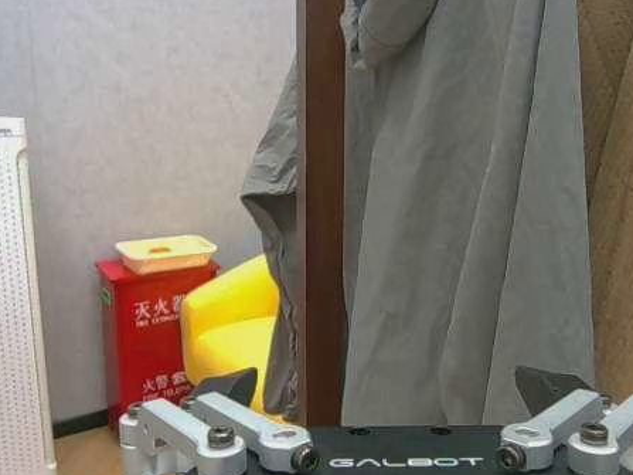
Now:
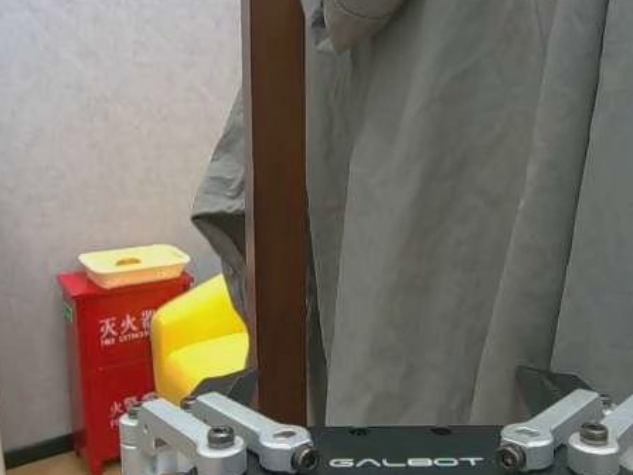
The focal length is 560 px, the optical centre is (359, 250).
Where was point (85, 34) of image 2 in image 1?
[123, 40]
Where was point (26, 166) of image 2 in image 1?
[68, 162]
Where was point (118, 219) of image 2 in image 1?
[150, 211]
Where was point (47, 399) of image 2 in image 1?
[84, 378]
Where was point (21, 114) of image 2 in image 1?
[65, 113]
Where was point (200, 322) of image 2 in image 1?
[227, 307]
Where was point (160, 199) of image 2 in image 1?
[189, 193]
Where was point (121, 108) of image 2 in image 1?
[154, 108]
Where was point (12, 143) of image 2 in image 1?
[56, 141]
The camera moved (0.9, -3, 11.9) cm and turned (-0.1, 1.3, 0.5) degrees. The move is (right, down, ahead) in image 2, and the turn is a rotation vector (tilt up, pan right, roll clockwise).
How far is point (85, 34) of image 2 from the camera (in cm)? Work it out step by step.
Same point in image 1: (123, 40)
Lens distortion: small
Without the rotation = (123, 40) rotated by (0.1, -1.3, -0.5) degrees = (106, 39)
Parallax in x = 106 - 85 = 21 px
Pixels from centre = 106 - 359 = -253 px
Depth = (focal length × move right - pixels from centre × move ahead) / parallax = (560 × 0.9 - (-253) × 11.9) / 21 = (504 - (-3010.7)) / 21 = 3514.7 / 21 = 167.4 cm
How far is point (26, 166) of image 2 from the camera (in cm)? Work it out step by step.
Same point in image 1: (68, 162)
Lens distortion: small
Without the rotation = (68, 162) rotated by (0.1, -1.3, -0.5) degrees = (51, 163)
Parallax in x = 51 - 26 = 25 px
Pixels from centre = 51 - 359 = -308 px
Depth = (focal length × move right - pixels from centre × move ahead) / parallax = (560 × 0.9 - (-308) × 11.9) / 25 = (504 - (-3665.2)) / 25 = 4169.2 / 25 = 166.8 cm
